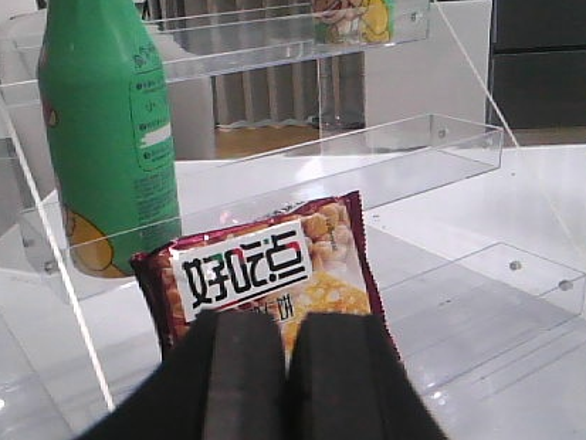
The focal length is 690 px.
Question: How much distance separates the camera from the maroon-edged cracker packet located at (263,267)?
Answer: Maybe 37.8 centimetres.

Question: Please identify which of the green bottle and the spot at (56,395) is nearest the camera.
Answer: It's the green bottle.

